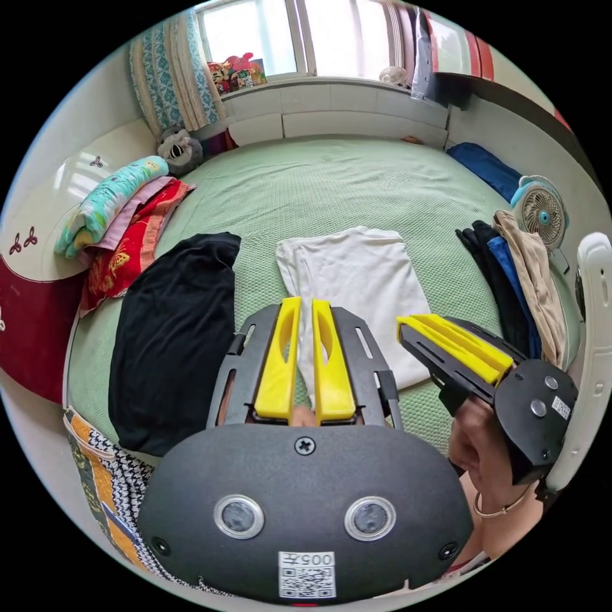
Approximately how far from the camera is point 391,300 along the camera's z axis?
30.4 centimetres

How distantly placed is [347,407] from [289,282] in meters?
0.286

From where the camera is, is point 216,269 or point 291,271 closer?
point 216,269

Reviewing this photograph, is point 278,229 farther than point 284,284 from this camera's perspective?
Yes

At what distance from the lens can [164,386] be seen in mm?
227

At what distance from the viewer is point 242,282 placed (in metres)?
0.340

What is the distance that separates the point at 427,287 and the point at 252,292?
341 mm

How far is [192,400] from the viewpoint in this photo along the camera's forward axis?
9.04 inches

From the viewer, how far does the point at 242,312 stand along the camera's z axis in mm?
308

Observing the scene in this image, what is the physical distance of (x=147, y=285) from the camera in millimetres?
280

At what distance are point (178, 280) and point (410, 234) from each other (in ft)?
1.709

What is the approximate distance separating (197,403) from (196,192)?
0.885 meters

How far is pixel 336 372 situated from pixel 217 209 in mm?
659

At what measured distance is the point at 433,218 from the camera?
39.3 cm

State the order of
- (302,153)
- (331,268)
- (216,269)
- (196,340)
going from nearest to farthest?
1. (196,340)
2. (216,269)
3. (331,268)
4. (302,153)

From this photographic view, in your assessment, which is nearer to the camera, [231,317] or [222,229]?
[231,317]

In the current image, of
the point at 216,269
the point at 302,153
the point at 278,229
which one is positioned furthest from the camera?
the point at 302,153

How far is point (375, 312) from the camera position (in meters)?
0.300

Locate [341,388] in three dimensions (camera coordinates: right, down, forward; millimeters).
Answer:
(14, 33, 71)

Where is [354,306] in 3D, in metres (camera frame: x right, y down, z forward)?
(0.081, -0.007, 0.307)

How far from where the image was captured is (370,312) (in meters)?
0.300

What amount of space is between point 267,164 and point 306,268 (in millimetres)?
743

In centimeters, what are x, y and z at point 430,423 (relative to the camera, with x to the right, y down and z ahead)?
(19.6, 18.1, 21.1)
